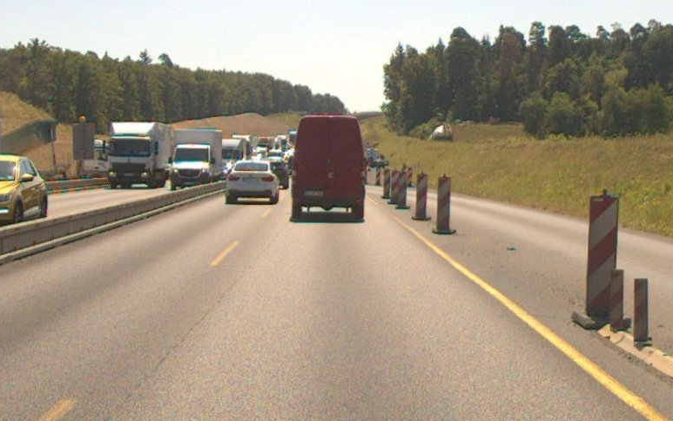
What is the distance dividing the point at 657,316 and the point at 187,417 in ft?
23.4

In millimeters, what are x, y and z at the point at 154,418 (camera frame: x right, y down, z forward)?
(-1090, 1187, 8495)

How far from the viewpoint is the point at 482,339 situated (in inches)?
491

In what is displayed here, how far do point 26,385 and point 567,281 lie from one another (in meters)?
10.1

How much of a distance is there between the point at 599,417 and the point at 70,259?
572 inches

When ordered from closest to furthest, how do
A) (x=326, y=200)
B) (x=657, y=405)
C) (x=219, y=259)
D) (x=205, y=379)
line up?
(x=657, y=405), (x=205, y=379), (x=219, y=259), (x=326, y=200)

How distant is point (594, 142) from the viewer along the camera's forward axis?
73.6 metres

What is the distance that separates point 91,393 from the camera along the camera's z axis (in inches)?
367

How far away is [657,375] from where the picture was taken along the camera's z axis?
1032 centimetres

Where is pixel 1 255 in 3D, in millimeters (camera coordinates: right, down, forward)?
(-4861, 619, 20476)

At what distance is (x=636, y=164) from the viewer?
56801mm

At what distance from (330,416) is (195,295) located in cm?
770

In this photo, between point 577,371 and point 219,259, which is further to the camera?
point 219,259

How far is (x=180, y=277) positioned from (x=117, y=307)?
154 inches

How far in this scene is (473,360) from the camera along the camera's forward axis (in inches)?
437

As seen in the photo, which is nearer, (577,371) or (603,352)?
(577,371)

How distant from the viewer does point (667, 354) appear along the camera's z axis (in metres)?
11.0

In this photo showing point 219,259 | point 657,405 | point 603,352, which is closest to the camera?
point 657,405

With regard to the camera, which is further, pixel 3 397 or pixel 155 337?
pixel 155 337

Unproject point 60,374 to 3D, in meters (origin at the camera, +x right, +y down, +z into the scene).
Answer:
(-1.99, 1.13, 10.24)

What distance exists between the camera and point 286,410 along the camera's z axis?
8845 mm

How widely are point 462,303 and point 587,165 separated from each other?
170 feet

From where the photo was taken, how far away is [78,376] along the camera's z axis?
10.1 metres
